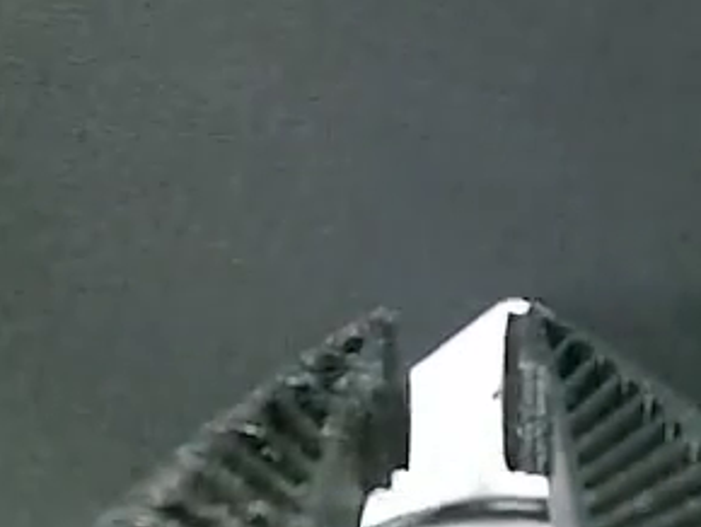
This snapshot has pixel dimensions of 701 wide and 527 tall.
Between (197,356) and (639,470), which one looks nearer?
(639,470)

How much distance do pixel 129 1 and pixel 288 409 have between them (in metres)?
0.096

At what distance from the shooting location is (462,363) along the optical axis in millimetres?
159

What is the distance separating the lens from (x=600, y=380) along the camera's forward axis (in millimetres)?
120

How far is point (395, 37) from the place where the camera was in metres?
0.177

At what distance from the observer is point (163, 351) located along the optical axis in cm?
16.9

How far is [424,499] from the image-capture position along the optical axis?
151mm

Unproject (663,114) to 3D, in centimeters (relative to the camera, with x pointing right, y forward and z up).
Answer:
(4.9, 16.8, 2.3)

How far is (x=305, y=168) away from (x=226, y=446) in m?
0.073

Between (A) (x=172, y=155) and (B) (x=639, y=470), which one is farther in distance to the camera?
(A) (x=172, y=155)

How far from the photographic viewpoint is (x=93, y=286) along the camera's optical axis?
17.3cm

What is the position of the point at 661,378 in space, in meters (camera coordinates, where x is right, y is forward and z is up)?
(0.046, 0.158, -0.017)

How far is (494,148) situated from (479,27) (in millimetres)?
21

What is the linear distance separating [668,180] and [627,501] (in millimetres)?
78

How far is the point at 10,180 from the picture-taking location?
0.179m

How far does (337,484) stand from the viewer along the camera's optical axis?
108 millimetres

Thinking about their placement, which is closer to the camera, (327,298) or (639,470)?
(639,470)

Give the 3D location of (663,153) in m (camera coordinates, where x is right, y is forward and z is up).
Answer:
(0.049, 0.166, 0.017)

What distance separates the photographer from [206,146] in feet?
0.577

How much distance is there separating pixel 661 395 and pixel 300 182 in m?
0.077

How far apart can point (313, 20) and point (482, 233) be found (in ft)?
0.148
